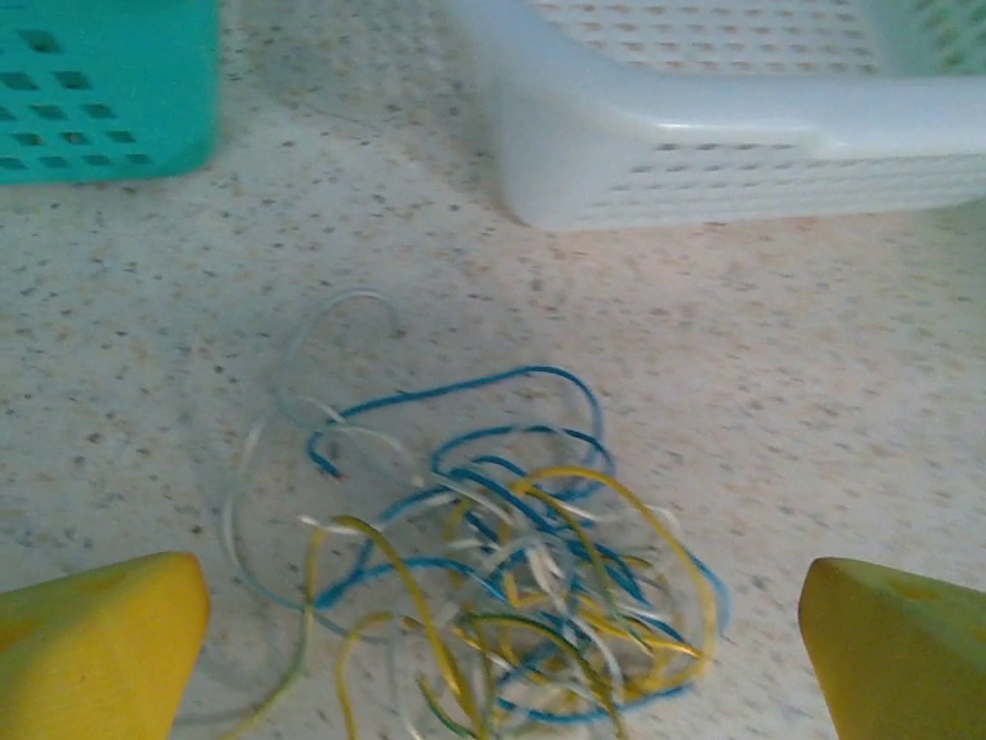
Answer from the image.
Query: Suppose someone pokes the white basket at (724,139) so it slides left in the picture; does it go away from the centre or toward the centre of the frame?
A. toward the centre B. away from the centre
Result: A.
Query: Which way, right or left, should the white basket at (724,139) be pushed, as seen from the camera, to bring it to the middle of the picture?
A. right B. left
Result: B.
